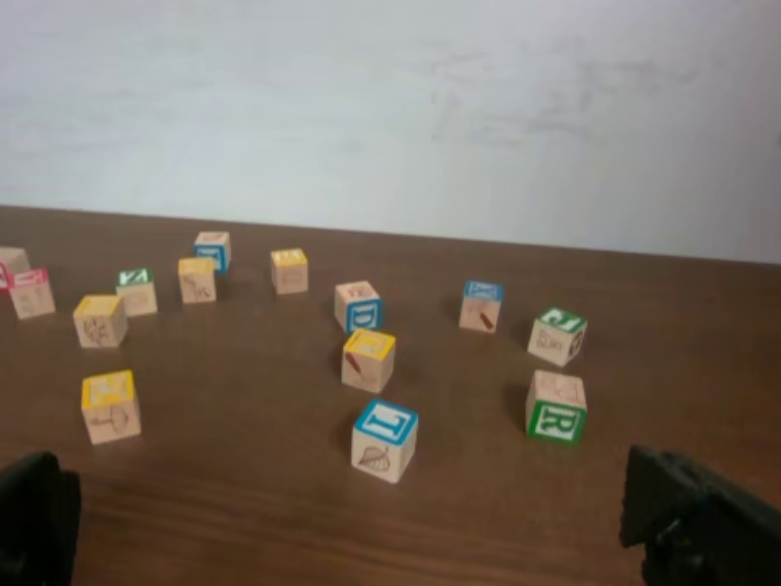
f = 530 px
Q: Tell me the sideways offset of the wooden block at pixel 386,424 relative to the end effector.
A) right 1.4 inches
B) left 1.4 inches
A: A
Q: How far forward must the end effector still travel before its fingertips draw level with the wooden block at pixel 386,424?
A) 6.8 inches
B) 2.6 inches
C) 1.6 inches
D) 4.2 inches
A: A
